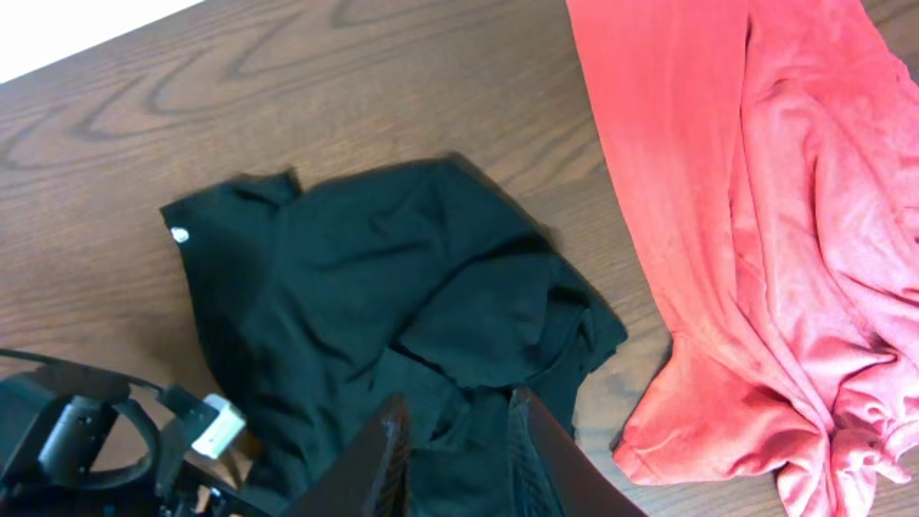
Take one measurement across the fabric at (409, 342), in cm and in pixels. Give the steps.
Real span: about 40.2 cm
Edge pixels: (209, 362), (619, 323)
Span in pixels = sqrt((619 - 209)^2 + (362 - 323)^2) = 412 px
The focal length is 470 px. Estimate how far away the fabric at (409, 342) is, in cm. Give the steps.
Depth = focal length * real span / span in pixels = 470 * 40.2 / 412 = 45.9 cm
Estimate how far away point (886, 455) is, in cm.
34.8
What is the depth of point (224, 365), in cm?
46.8
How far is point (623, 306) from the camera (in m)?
0.42
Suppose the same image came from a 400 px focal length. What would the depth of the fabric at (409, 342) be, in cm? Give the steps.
Depth = focal length * real span / span in pixels = 400 * 40.2 / 412 = 39.0 cm
